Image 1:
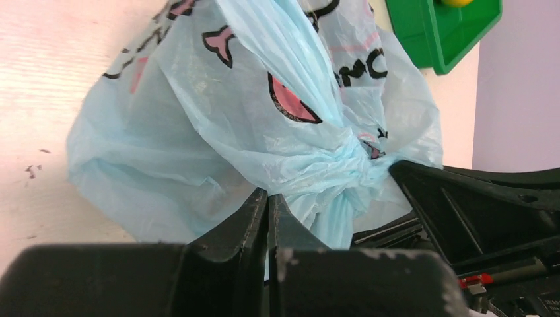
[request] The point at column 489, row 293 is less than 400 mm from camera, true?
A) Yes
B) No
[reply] A)
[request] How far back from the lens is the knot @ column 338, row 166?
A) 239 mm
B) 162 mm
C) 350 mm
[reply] B)
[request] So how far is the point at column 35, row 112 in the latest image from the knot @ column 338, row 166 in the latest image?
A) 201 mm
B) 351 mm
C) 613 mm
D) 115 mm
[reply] A)
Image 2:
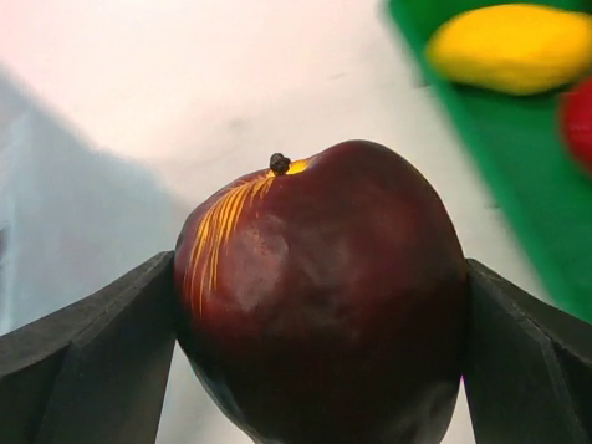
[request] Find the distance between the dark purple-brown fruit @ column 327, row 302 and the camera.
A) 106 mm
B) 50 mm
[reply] A)
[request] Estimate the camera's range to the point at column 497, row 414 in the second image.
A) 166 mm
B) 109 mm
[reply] B)
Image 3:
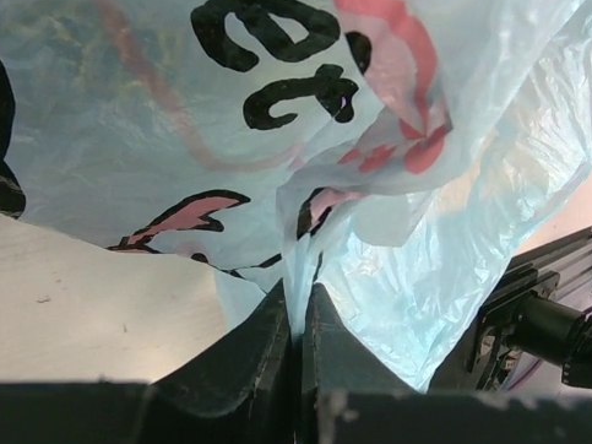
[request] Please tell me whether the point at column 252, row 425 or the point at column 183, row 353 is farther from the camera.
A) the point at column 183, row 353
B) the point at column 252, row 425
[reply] A)
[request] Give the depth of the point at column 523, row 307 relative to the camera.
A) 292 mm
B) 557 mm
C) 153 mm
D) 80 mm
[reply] B)
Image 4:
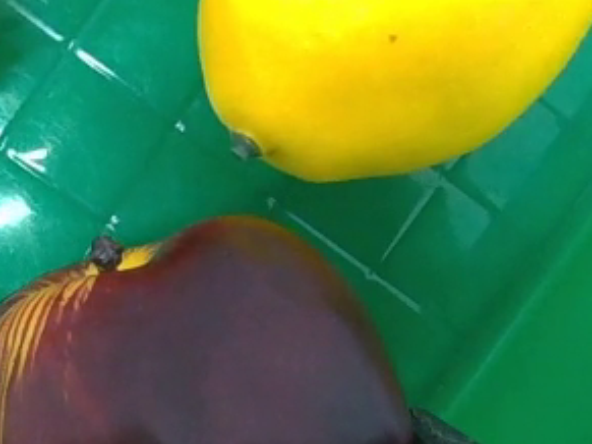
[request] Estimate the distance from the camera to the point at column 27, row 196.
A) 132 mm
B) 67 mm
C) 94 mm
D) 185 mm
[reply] D)
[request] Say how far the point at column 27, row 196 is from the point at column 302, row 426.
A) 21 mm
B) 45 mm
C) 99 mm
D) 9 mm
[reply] C)
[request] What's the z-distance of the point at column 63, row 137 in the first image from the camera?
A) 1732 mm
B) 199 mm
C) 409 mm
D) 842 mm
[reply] B)
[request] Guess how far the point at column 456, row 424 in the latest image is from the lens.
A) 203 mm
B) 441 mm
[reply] A)
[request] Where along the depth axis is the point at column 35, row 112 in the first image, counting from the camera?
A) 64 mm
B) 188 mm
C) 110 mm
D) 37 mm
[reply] B)
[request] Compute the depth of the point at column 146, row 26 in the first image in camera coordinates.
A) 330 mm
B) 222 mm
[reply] B)
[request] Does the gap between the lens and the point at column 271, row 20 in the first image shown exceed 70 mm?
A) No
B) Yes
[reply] B)
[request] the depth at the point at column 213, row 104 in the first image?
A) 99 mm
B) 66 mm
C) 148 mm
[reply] C)
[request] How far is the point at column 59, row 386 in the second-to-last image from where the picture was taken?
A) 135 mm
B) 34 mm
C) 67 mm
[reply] B)
